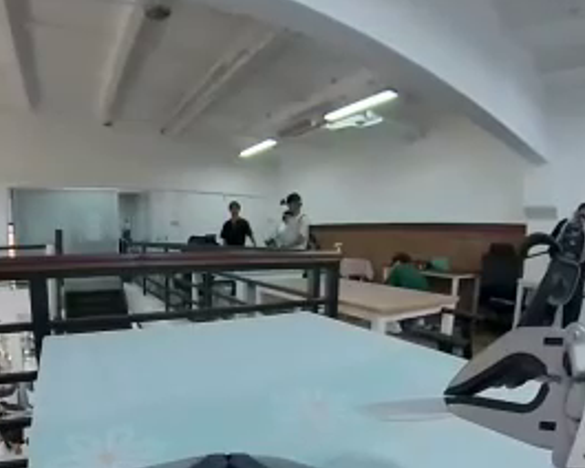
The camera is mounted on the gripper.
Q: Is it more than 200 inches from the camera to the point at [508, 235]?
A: nope
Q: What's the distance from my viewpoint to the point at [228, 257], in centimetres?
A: Looks like 129.6 centimetres.
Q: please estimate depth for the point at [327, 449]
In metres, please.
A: 0.426 metres from the camera.
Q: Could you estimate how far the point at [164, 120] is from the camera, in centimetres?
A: About 615.4 centimetres from the camera.
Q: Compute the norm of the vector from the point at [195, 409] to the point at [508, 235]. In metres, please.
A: Close to 4.690 metres.
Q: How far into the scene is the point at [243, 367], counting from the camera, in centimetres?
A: Depth: 71.4 centimetres.
